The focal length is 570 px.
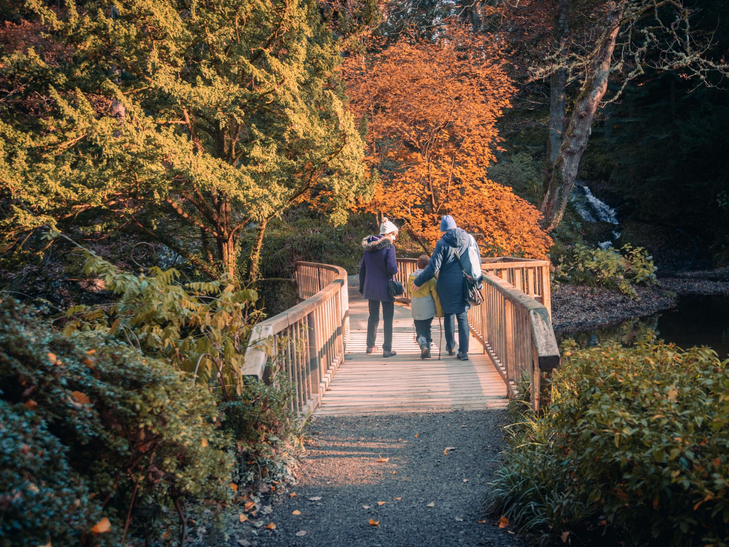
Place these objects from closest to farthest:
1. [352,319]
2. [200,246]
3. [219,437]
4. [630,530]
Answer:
1. [630,530]
2. [219,437]
3. [352,319]
4. [200,246]

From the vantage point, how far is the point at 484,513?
3503 mm

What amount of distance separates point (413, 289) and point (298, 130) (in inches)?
190

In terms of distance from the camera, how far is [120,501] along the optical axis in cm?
264

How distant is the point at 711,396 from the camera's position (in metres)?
2.69

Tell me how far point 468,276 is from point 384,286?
1.21m

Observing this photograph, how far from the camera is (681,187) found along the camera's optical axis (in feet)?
81.8

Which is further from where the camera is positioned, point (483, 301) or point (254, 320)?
point (483, 301)

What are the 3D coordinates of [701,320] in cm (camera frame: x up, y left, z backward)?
(-135, -965, -1600)

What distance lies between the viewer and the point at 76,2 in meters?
15.3

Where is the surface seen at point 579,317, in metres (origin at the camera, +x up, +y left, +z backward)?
(-1.30, -6.43, -16.83)

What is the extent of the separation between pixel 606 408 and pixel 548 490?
99cm

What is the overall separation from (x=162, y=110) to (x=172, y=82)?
1.59m

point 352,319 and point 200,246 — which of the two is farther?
point 200,246

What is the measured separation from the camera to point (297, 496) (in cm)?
381

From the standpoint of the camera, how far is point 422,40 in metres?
15.5

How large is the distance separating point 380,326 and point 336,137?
3942mm

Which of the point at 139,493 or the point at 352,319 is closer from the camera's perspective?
the point at 139,493

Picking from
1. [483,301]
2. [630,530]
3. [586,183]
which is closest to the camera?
[630,530]

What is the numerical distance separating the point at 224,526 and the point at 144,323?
55.5 inches

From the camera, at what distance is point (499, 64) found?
16464mm

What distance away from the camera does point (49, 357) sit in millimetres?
2223

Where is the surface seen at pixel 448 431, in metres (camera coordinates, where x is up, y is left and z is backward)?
(-1.41, -0.75, -5.02)
